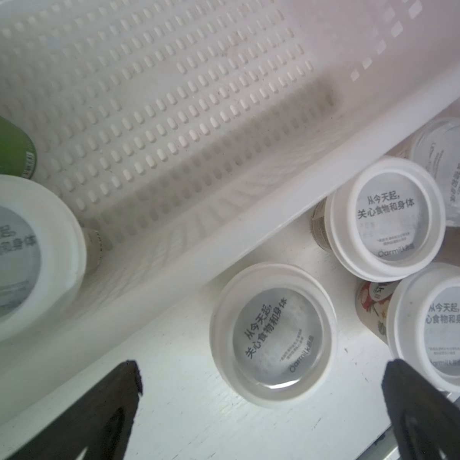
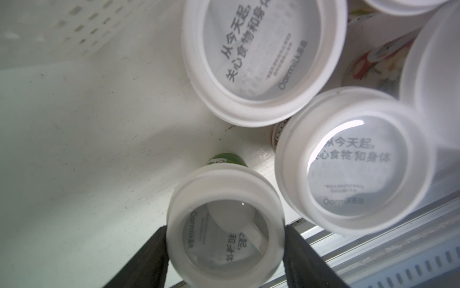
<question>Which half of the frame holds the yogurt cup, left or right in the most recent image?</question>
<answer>right</answer>
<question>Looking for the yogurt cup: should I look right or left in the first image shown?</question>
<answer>right</answer>
